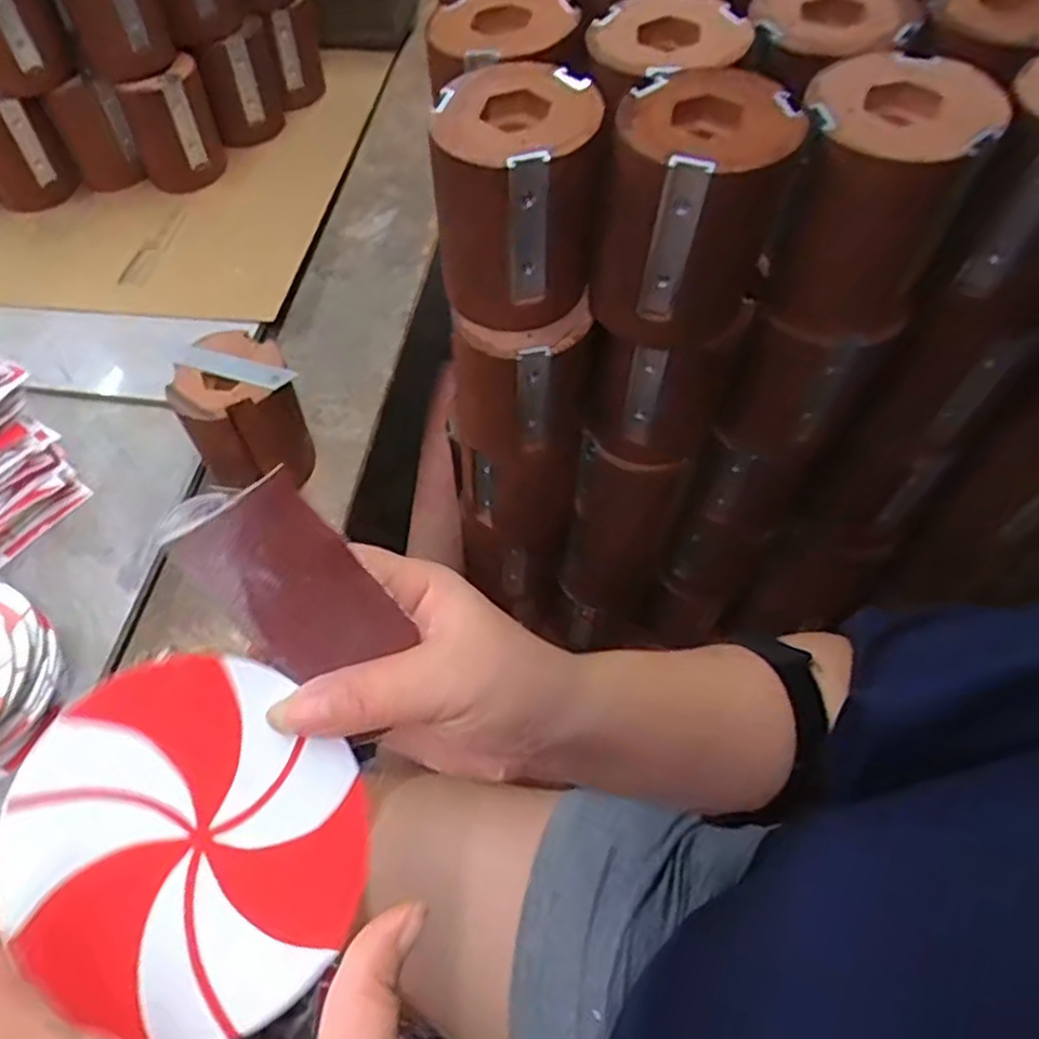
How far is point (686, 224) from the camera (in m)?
0.327
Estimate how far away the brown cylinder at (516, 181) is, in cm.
37.9
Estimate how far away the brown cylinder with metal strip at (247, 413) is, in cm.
52.9
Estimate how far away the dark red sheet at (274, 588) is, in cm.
22.9
